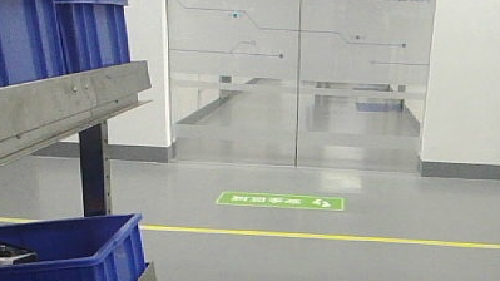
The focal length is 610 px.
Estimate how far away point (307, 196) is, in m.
3.816
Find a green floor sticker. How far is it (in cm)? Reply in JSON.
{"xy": [232, 198], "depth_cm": 369.0}
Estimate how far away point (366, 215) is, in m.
3.486
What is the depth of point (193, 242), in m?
2.946
